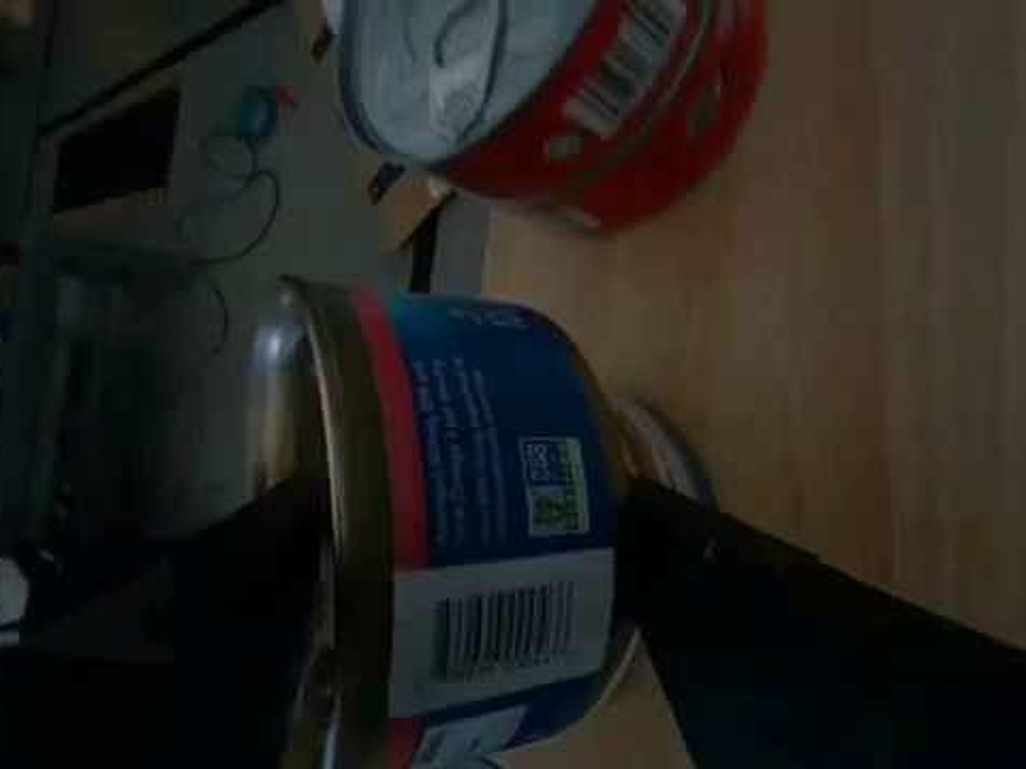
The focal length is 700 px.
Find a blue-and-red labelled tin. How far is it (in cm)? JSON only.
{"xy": [477, 458], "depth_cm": 8.6}
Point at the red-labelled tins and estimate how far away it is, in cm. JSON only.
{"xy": [552, 97], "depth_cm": 13.6}
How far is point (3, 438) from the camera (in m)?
2.483
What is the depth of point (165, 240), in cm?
264.3
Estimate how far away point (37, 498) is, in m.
2.565
